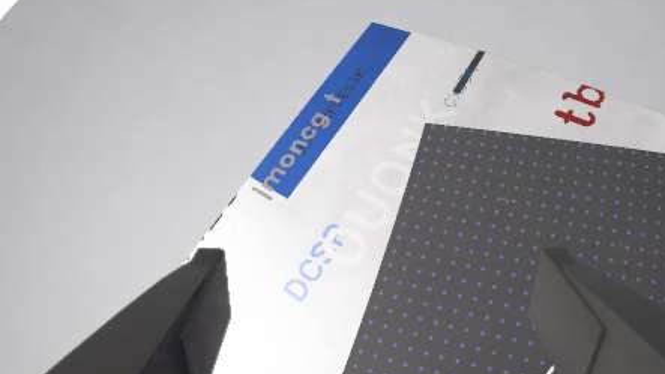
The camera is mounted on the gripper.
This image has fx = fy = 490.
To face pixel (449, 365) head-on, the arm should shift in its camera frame down.
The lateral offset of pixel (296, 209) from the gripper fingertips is 3.9 centimeters left.
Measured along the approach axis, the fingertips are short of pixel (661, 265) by 11.6 centimeters.
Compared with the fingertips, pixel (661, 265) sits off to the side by 17.3 centimeters right.
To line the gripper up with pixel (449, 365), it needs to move 5.1 centimeters right.
